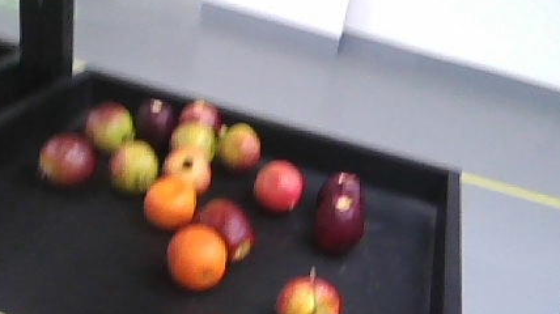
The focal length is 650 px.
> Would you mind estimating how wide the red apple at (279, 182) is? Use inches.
about 3.1 inches
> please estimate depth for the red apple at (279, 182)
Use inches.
about 40.5 inches
